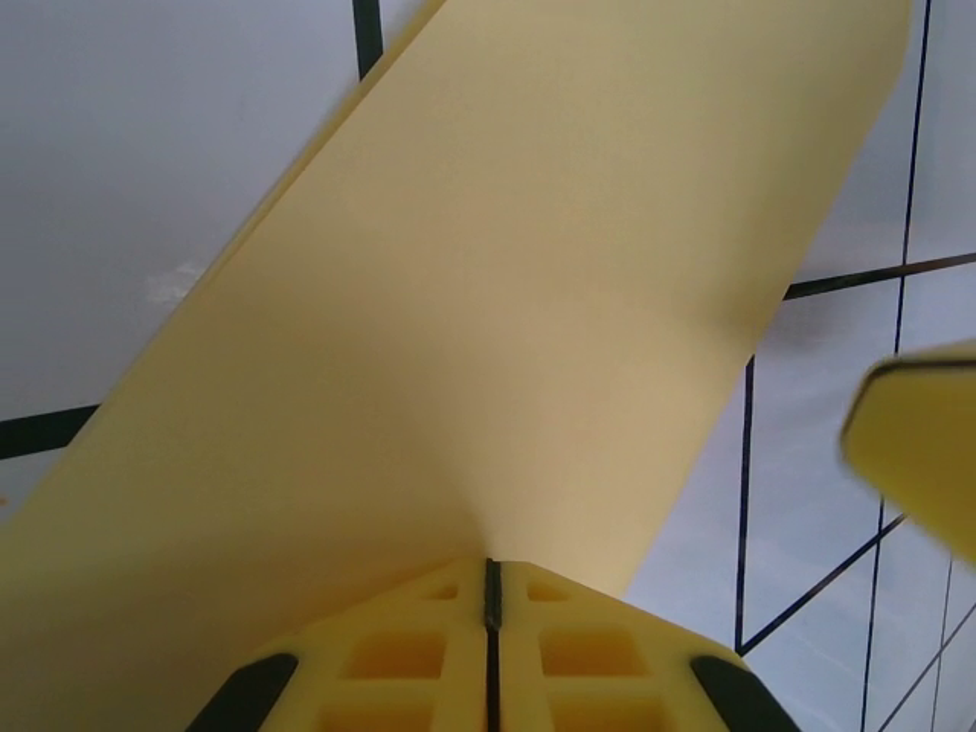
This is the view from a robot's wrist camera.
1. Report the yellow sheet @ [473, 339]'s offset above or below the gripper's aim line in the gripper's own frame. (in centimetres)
3.4 cm up.
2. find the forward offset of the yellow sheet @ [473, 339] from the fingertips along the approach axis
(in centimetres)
2.0 cm.
